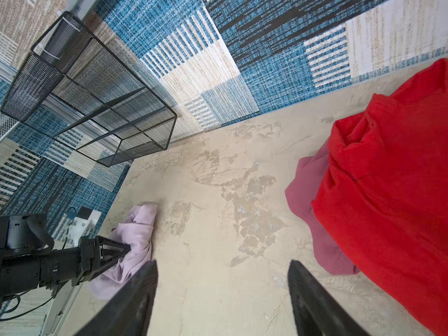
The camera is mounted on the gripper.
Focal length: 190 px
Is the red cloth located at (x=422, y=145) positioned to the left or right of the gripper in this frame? right
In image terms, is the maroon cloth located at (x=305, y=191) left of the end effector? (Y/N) N.
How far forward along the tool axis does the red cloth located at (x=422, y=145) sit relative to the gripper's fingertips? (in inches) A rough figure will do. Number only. 5
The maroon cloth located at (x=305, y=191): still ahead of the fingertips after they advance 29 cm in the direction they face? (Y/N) N.
